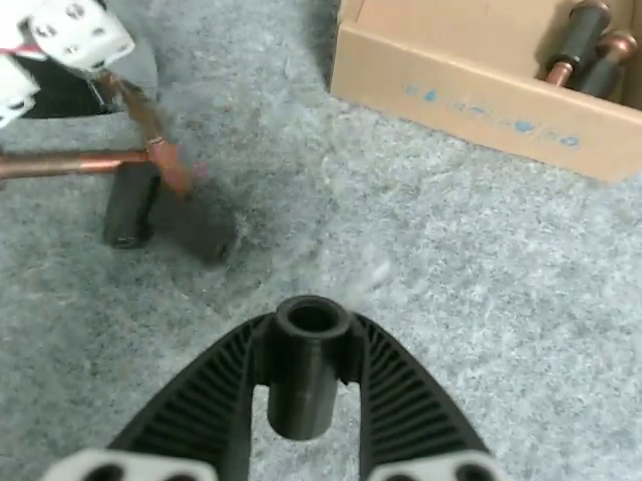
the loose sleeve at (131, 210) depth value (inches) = 7.8
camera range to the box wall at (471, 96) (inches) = 7.7
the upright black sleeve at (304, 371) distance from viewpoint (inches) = 4.5
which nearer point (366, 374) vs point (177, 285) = point (366, 374)
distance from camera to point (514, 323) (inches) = 8.1
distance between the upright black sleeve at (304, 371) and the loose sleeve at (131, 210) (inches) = 4.9
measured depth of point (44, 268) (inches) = 7.7
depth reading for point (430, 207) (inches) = 8.5
